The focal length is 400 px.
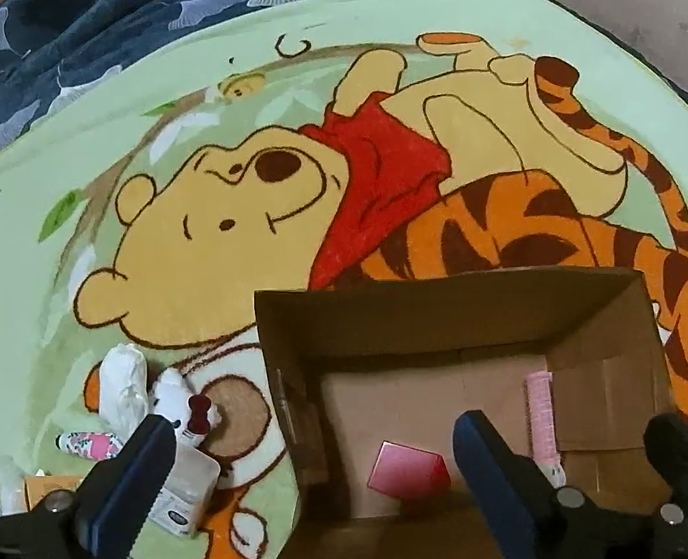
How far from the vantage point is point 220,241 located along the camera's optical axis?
418mm

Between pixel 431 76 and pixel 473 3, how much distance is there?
34.4 centimetres

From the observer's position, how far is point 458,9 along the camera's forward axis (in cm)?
64.8

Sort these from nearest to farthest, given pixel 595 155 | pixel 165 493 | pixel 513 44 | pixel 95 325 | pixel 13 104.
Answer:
1. pixel 165 493
2. pixel 95 325
3. pixel 595 155
4. pixel 513 44
5. pixel 13 104

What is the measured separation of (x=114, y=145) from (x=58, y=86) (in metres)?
0.448

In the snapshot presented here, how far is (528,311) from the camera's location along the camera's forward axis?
253mm

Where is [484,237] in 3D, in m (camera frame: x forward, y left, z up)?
(0.393, -0.146, 0.044)

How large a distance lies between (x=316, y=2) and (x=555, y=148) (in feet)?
1.812

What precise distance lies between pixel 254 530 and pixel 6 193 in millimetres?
705

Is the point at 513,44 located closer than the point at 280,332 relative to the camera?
No

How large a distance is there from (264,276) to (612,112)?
58.4 cm

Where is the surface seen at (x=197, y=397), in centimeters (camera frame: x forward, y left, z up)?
(31.2, 12.4, -10.0)

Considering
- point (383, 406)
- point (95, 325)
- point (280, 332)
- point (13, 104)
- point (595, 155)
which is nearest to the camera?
point (280, 332)

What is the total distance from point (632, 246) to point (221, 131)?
0.544 meters

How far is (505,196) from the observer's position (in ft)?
1.381

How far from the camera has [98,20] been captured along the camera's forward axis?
2.548 feet

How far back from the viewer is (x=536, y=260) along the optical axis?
0.382 metres

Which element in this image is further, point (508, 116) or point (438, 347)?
point (508, 116)

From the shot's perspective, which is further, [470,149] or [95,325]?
[470,149]

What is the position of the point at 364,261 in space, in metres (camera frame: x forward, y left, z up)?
(0.386, -0.020, 0.017)

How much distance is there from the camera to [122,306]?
396mm

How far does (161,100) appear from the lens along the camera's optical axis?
552 millimetres

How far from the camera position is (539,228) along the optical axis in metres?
0.400
